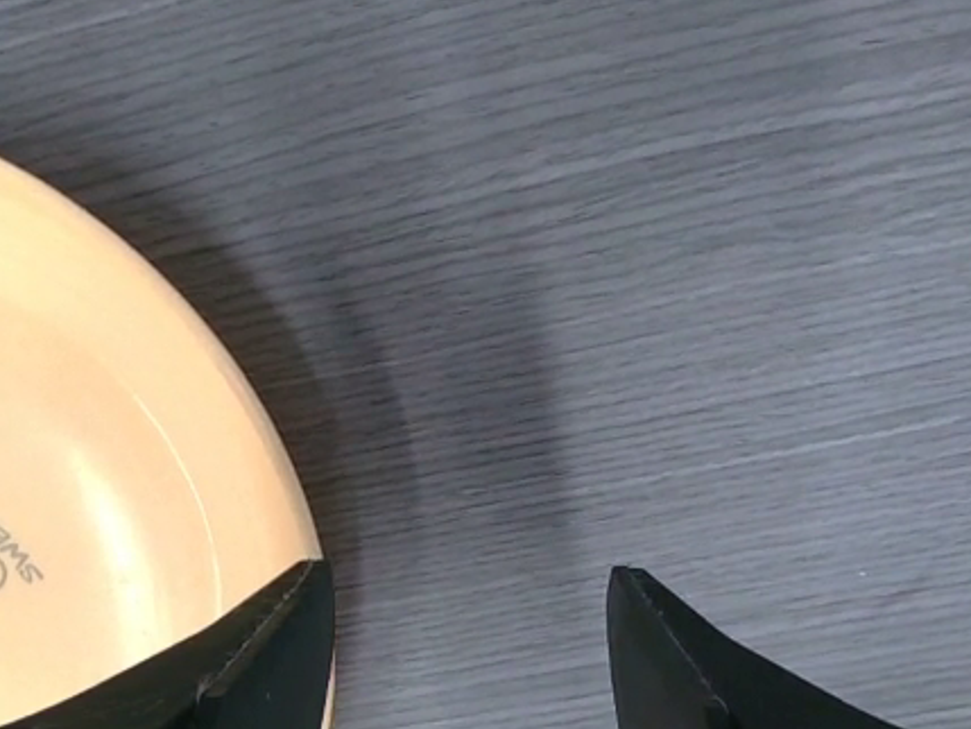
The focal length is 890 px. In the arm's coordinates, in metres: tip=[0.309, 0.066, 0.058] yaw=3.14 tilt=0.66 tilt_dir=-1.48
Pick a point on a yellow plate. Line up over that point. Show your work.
Yellow plate: at (30, 478)
Going straight down, the gripper lands at: (484, 518)
Error right in the picture ~ -0.098 m
Error up in the picture ~ 0.008 m
Picture right, in the arm's axes = (cos(yaw), sin(yaw)) = (cos(3.14), sin(3.14)) = (-1.000, 0.002)
Picture up, in the arm's axes = (-sin(yaw), cos(yaw)) = (-0.002, -1.000)
Move = error right * picture right + error up * picture up = -0.098 * (-1.000, 0.002) + 0.008 * (-0.002, -1.000) = (0.098, -0.008) m
Goal = tip + move = (0.309, 0.066) + (0.098, -0.008) = (0.407, 0.058) m
Distance to move = sqrt(0.098**2 + (-0.008)**2) = 0.098 m
Lined up before the move (within 0.02 m)? 0.098 >= 0.02, so no
